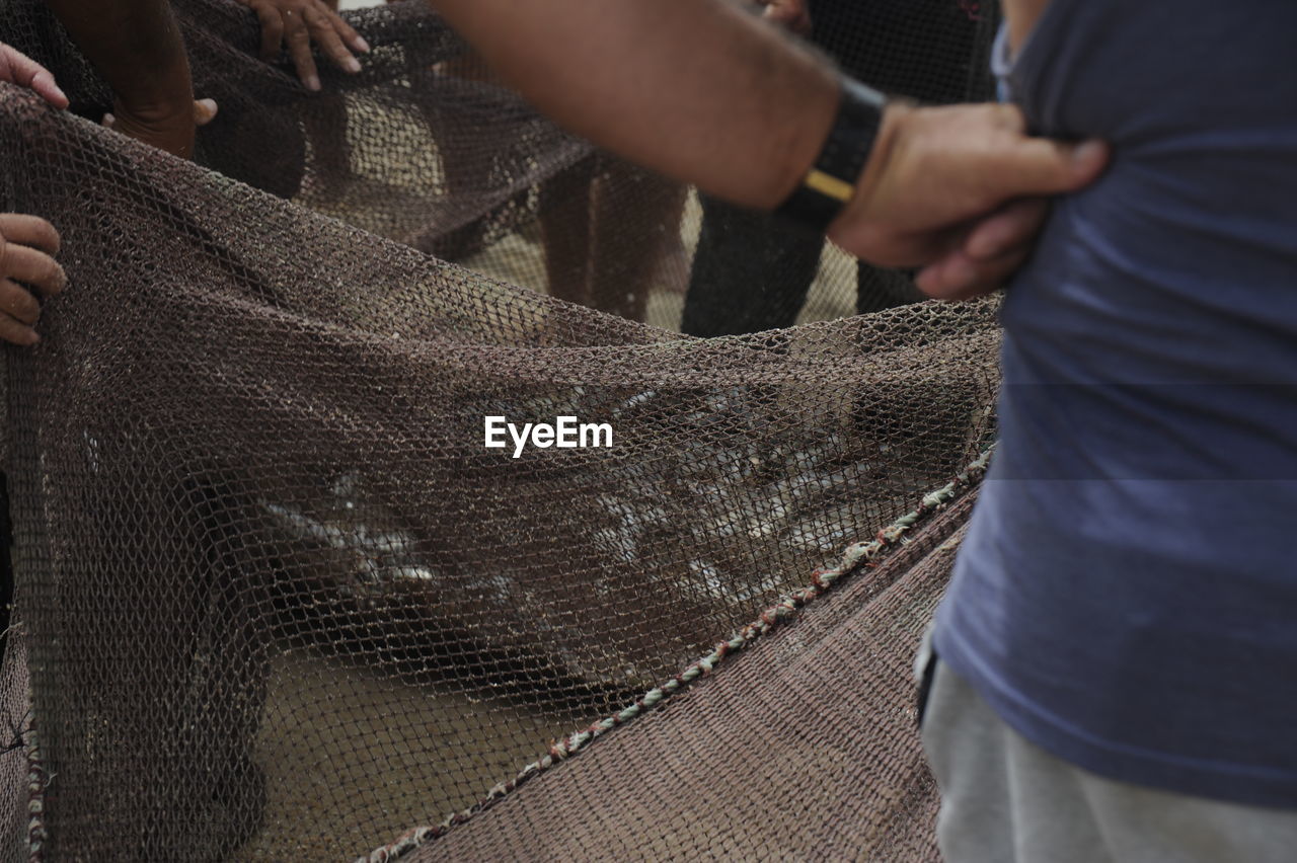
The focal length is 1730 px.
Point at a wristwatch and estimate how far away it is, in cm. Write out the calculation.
Pixel: (838, 159)
Edges: (805, 226), (873, 89)
Span in the image = √((873 − 805)² + (226 − 89)²) = 153 px
Physical span ≈ 7.0 cm
Depth = focal length × physical span ÷ span in the image = 1730 × 7.0 ÷ 153 = 79.2 cm
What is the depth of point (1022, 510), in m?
0.76
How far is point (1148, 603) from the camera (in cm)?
72.1
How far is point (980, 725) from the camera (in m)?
0.80
